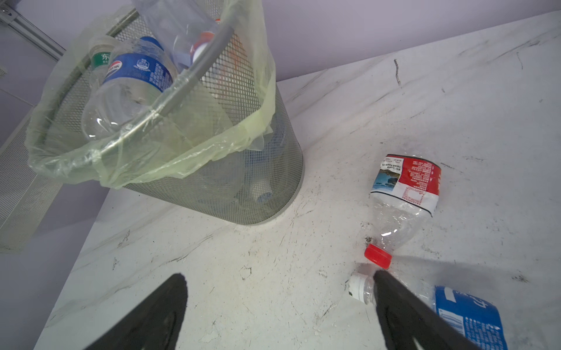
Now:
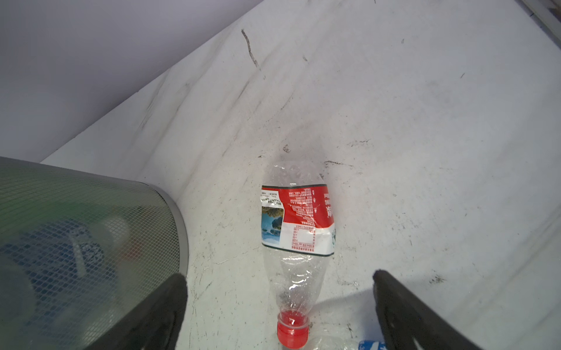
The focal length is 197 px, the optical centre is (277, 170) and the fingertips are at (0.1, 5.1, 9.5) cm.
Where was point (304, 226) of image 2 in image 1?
[415, 189]
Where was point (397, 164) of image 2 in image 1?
[507, 184]
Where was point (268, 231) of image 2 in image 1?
[382, 183]
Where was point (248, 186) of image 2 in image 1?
[365, 158]
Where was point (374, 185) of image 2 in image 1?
[479, 191]
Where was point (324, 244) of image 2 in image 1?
[430, 204]
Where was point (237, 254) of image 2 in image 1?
[339, 199]
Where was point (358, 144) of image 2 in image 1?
[473, 159]
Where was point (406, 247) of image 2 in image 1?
[497, 245]
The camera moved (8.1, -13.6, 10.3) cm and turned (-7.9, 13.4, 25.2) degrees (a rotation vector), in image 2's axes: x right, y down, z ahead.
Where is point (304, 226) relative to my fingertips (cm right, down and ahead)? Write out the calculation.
Same point in image 1: (415, 189)
Lens distortion: small
With the camera's turn undone = (415, 189) rotated by (7.9, -13.4, -25.2) degrees = (348, 117)
Parallax in y = 117 - 226 = -109 px
Pixels from centre = 117 - 170 = -53 px
Depth = (focal length * move down - pixels from centre * move ahead) / parallax = (197 * (-13.6) - (-53) * 10.3) / (-109) = (-2679.2 - (-545.9)) / (-109) = -2133.3 / (-109) = 19.6 cm
Right of the camera ~ 2.7 cm
Down from the camera ~ 5.1 cm
From the fingertips = (right, down, depth) - fingertips = (2.7, 5.1, 19.6) - (0.1, 5.1, 9.5) = (2.6, 0.0, 10.1) cm
Is that point where the fingertips would close? no
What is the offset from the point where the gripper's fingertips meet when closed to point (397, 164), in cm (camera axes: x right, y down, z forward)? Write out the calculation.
Same point in image 1: (507, 184)
Lens distortion: small
With the camera's turn undone = (507, 184) rotated by (7.9, -13.4, -25.2) degrees = (408, 84)
Parallax in y = 84 - 164 = -80 px
Pixels from centre = 84 - 170 = -86 px
Depth = (focal length * move down - pixels from centre * move ahead) / parallax = (197 * (-13.6) - (-86) * 10.3) / (-80) = (-2679.2 - (-885.8)) / (-80) = -1793.4 / (-80) = 22.4 cm
Right of the camera ~ 13.8 cm
Down from the camera ~ -0.7 cm
From the fingertips = (right, down, depth) - fingertips = (13.8, -0.7, 22.4) - (0.1, 5.1, 9.5) = (13.7, -5.8, 12.9) cm
Is that point where the fingertips would close? no
